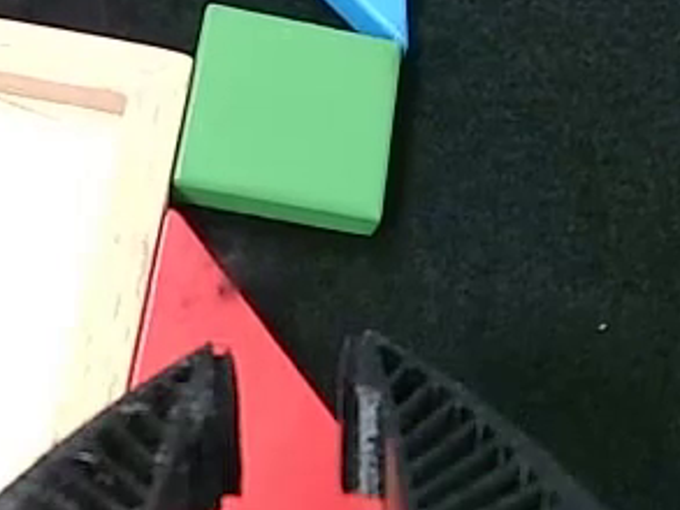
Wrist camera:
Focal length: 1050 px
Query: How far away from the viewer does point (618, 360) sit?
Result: ~18.2 centimetres.
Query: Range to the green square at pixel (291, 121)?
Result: ~17.8 centimetres.
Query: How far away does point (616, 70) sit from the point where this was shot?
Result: ~20.3 centimetres.
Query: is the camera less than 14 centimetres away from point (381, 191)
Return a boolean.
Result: False
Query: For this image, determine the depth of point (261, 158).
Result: ~17.5 centimetres.
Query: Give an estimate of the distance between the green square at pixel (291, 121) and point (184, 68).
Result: ~2.1 centimetres.
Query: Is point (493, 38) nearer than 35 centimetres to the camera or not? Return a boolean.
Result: True
